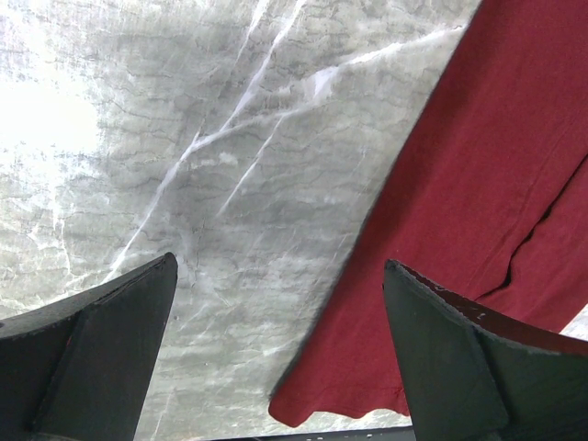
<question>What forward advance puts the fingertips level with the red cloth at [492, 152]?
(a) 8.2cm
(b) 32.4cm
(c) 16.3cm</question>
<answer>a</answer>
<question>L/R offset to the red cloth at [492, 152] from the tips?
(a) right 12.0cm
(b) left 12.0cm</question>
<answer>a</answer>
